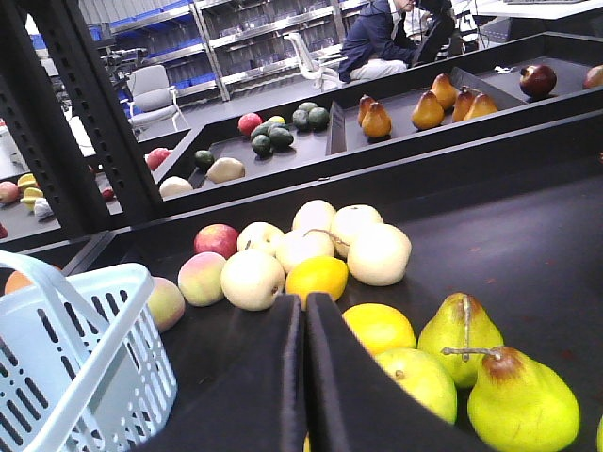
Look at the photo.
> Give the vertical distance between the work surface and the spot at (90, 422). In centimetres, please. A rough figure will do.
11
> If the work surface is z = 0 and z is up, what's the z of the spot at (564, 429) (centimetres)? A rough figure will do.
4
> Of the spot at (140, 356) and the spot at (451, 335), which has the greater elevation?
spot at (140, 356)
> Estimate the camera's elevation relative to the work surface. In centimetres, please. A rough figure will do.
36
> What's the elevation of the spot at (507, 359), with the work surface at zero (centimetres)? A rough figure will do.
9
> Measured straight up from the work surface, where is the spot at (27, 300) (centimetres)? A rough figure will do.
14
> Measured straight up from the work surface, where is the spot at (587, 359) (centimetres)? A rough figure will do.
0
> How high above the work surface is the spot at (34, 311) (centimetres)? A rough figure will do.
13
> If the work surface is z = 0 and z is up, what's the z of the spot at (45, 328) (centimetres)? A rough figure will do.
10
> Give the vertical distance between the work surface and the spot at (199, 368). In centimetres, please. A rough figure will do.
0
